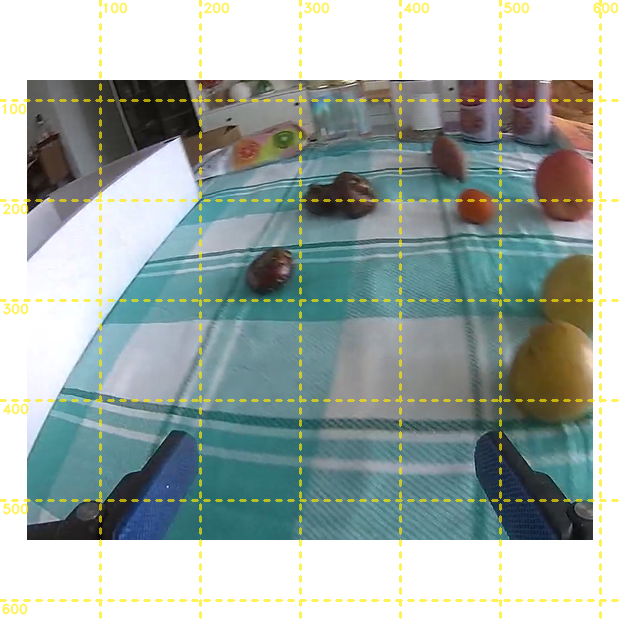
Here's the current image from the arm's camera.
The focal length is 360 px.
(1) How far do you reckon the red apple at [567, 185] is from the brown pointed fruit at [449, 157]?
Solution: 6.1 inches
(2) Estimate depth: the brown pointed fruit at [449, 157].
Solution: 14.5 inches
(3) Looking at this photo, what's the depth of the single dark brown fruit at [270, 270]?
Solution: 10.3 inches
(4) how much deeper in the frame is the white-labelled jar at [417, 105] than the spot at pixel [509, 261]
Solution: 8.7 inches
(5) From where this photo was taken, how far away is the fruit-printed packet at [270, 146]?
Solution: 20.8 inches
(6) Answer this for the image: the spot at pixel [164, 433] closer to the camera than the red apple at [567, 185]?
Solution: yes
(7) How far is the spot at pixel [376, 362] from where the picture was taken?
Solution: 8.0 inches
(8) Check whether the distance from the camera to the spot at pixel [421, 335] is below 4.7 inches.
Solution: no
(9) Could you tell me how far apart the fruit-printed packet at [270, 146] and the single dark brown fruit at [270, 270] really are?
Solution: 13.9 inches
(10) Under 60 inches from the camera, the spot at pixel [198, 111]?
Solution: no
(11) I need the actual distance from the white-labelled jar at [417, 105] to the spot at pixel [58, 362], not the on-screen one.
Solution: 21.9 inches
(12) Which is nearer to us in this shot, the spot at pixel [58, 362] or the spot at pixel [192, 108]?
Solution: the spot at pixel [58, 362]
